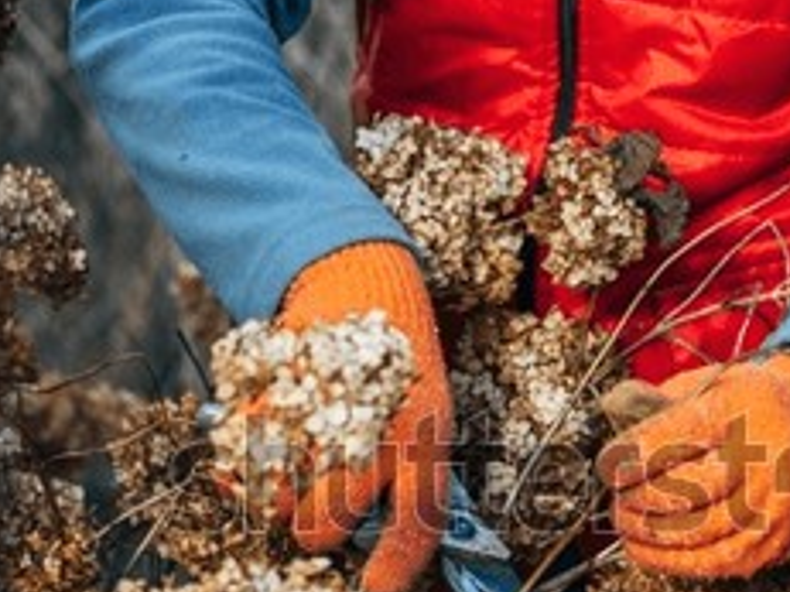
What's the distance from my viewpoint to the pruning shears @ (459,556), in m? about 1.712 m
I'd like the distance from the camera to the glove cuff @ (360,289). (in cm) about 170.0 cm
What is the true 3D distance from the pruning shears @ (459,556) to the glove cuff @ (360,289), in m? about 0.140 m
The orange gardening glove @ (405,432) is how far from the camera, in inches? about 66.2 in
